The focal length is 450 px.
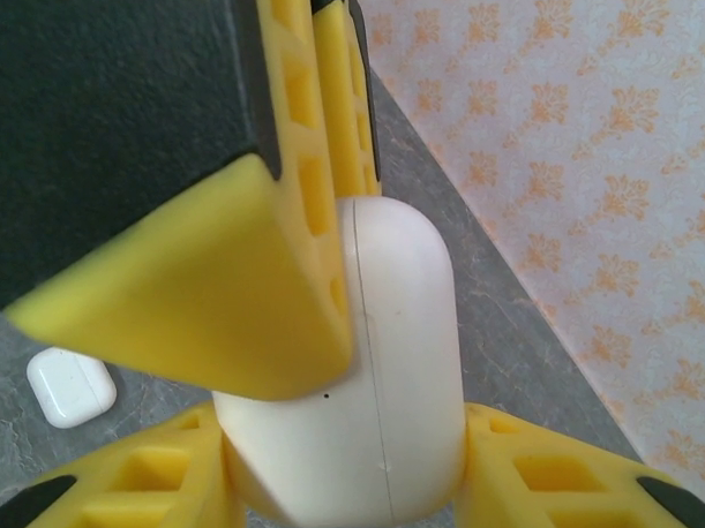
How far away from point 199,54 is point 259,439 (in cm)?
5.7

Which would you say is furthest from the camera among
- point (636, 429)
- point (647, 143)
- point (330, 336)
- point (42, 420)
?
point (636, 429)

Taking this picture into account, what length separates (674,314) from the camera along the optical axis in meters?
0.499

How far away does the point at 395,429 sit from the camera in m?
0.071

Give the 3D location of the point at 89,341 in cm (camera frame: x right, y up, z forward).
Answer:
(-3.1, -0.9, 5.3)

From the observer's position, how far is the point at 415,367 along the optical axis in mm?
71

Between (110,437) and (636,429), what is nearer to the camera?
(110,437)

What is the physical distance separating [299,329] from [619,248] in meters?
0.566

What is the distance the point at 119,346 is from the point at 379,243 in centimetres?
3.7

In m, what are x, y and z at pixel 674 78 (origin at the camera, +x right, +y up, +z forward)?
(0.322, 0.185, 0.444)

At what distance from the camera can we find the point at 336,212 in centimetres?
7.1

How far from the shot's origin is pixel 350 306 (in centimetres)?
6.7

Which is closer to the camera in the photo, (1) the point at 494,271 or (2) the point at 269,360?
(2) the point at 269,360

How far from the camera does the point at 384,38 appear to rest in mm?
712

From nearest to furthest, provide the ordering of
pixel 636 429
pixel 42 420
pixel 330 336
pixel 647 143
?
1. pixel 330 336
2. pixel 42 420
3. pixel 647 143
4. pixel 636 429

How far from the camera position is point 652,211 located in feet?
1.604

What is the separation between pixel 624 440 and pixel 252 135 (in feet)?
2.119

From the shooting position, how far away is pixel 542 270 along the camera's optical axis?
60.6 centimetres

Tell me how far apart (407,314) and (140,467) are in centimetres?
4.7

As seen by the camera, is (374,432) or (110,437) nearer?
(374,432)

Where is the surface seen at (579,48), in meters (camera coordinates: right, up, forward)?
(0.257, 0.244, 0.502)

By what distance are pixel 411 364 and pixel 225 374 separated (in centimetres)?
2.8

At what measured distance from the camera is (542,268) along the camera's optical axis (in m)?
0.605
